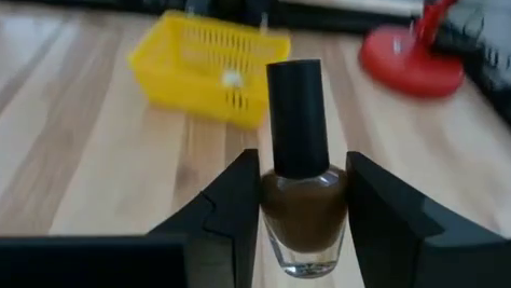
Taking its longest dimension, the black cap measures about 1.2 inches.
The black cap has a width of 0.6 inches.
